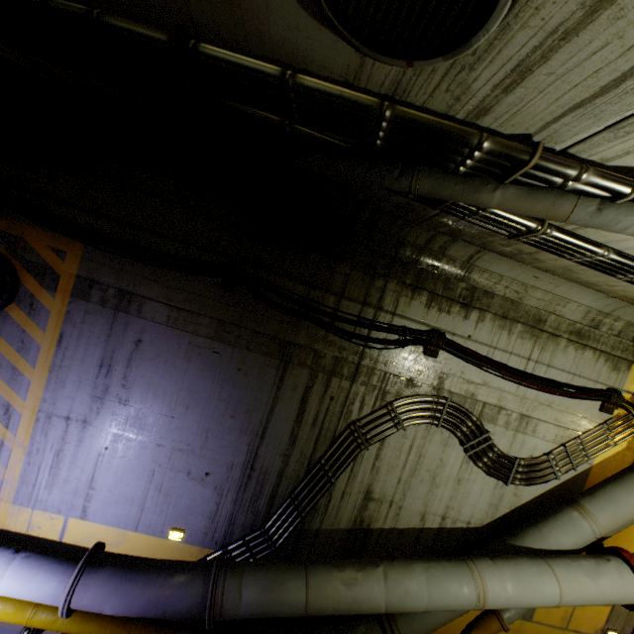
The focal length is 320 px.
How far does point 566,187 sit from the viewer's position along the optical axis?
1.96 meters

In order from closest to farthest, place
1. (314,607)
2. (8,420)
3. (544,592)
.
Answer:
(314,607)
(544,592)
(8,420)

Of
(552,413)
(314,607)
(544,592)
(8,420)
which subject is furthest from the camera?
(552,413)

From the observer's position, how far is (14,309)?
4062mm

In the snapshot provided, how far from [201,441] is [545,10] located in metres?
4.99

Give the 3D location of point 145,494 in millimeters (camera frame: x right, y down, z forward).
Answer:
(-2400, 2483, 4426)

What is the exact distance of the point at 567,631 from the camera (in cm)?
525

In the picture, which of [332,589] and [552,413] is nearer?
[332,589]

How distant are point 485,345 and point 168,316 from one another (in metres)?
4.51

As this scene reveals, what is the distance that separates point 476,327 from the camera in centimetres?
464

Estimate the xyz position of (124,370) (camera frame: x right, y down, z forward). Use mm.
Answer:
(-2583, 724, 4250)

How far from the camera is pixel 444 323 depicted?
4590 millimetres

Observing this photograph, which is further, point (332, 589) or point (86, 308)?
point (86, 308)

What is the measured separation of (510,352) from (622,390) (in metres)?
2.00

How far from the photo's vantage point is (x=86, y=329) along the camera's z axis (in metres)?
4.16

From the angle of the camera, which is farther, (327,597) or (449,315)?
(449,315)

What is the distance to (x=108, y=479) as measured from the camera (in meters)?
4.36

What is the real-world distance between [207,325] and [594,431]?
6019mm

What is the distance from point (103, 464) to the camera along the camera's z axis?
4336 mm

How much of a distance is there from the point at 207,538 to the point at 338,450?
2272 mm

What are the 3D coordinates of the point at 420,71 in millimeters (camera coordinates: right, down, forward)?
(536, -1270, 1642)

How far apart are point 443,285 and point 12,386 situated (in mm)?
5960

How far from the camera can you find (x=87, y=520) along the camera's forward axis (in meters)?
4.39
